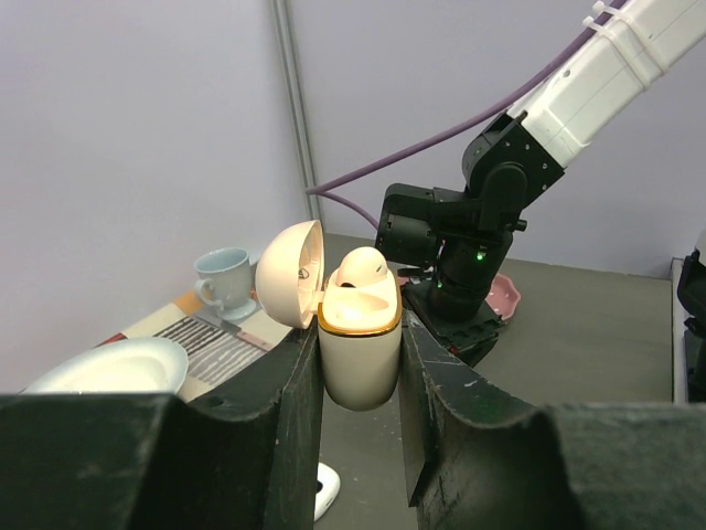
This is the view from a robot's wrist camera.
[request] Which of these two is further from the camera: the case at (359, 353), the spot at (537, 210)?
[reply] The spot at (537, 210).
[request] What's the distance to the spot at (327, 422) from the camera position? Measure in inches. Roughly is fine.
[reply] 19 inches.
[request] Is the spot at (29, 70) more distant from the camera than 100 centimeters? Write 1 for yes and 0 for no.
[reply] 0
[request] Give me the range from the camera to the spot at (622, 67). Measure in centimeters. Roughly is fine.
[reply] 30 centimeters.
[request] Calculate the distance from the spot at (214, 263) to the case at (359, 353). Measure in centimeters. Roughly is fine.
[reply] 63 centimeters.
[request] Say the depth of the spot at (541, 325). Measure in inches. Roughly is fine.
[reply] 23 inches.
